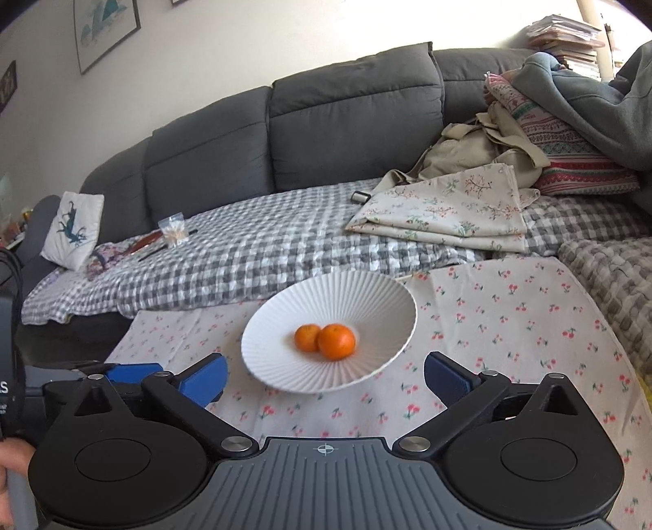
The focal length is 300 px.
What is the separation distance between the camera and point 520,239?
39.4 centimetres

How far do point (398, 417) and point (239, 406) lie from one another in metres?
0.178

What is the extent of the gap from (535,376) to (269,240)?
48.4 cm

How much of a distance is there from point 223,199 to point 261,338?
0.765 m

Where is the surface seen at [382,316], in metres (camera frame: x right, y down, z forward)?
(0.067, 0.043, 0.368)

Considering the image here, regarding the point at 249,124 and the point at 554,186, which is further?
the point at 249,124

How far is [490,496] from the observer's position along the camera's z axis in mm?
38

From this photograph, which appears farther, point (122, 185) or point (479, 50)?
point (122, 185)

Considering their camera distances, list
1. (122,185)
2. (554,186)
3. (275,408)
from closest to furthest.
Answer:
(275,408), (554,186), (122,185)

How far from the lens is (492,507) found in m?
0.035

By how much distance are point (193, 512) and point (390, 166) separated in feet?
2.927

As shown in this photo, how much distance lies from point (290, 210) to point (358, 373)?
0.552 meters

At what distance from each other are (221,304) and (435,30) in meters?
1.186

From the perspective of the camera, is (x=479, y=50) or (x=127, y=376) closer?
(x=127, y=376)

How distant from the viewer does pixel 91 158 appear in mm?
1238

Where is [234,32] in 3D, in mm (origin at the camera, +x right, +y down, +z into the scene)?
(-391, -1055, 919)

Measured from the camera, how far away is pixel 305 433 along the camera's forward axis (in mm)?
275

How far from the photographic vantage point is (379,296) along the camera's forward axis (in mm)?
392

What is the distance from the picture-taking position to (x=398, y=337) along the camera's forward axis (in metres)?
0.313

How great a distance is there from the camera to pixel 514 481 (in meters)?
0.039

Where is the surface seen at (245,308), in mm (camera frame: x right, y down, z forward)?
(-136, 44, 496)

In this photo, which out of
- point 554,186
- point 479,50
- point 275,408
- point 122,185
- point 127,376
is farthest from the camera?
point 122,185

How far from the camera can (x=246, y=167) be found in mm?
958
